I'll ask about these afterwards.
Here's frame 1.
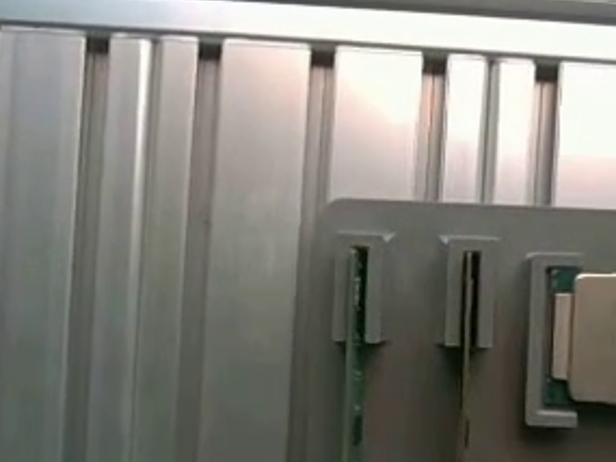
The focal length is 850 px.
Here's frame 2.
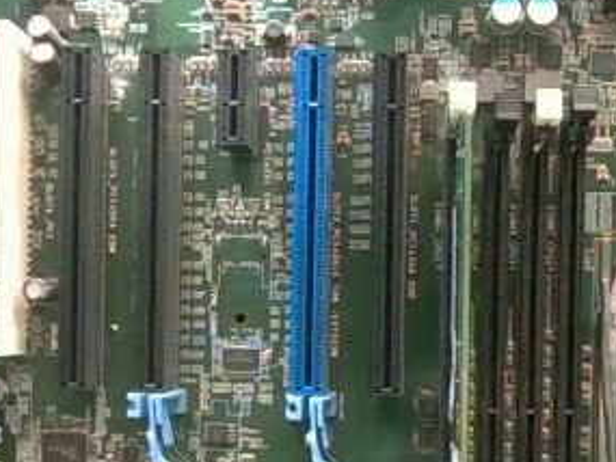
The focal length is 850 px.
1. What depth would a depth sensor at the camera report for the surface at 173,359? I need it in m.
0.234
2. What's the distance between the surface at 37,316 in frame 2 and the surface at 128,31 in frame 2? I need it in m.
0.082
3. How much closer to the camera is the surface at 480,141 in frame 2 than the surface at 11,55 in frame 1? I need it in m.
0.094
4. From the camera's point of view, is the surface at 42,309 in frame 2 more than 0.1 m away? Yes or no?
Yes.
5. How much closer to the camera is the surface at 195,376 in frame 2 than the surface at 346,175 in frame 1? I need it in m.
0.071
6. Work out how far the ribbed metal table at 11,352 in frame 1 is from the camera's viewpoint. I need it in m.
0.313
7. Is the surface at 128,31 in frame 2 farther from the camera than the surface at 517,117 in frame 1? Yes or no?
No.
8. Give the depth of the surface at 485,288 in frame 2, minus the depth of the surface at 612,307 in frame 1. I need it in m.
-0.043
